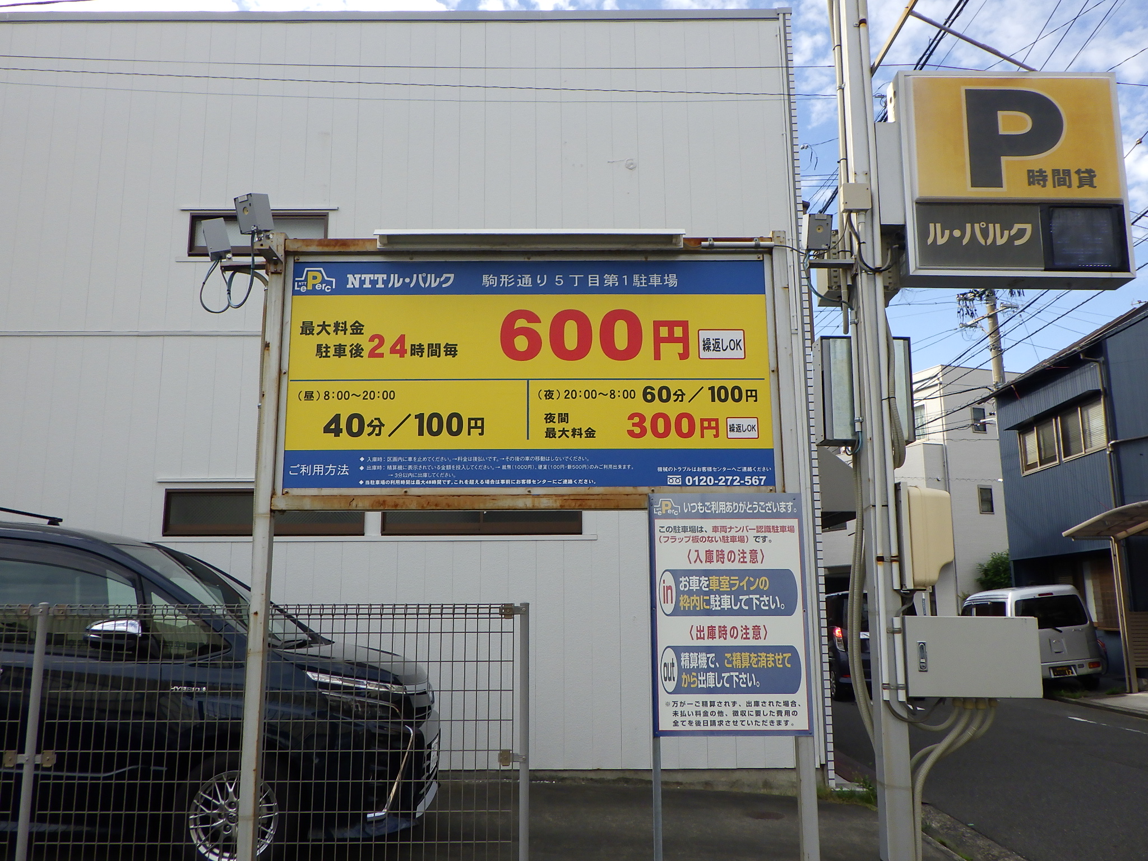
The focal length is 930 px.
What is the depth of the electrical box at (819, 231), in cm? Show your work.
Edges: (819, 213), (819, 250)
Real size ≈ 16.0 cm
Size in pixels = 250 - 213 = 37 px
Depth = focal length × real size / size in pixels = 930 × 16.0 / 37 = 402.2 cm
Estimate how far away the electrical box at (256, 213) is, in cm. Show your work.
Edges: (250, 193), (257, 231)
Real size ≈ 15.4 cm
Size in pixels = √((257 - 250)² + (231 - 193)²) = 39 px
Depth = focal length × real size / size in pixels = 930 × 15.4 / 39 = 367.2 cm
